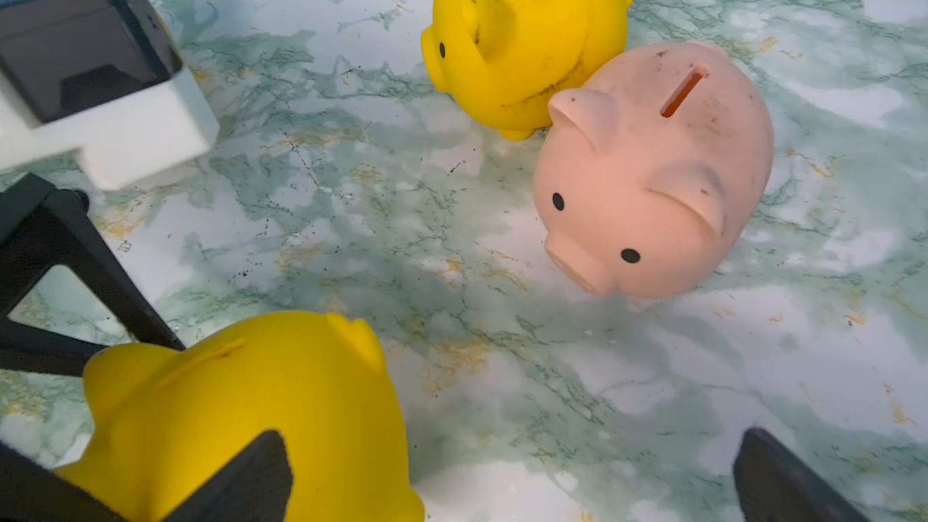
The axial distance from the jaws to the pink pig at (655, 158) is one hundred two millimetres.
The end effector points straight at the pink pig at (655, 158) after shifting fifty-eight millimetres right and twenty millimetres up.
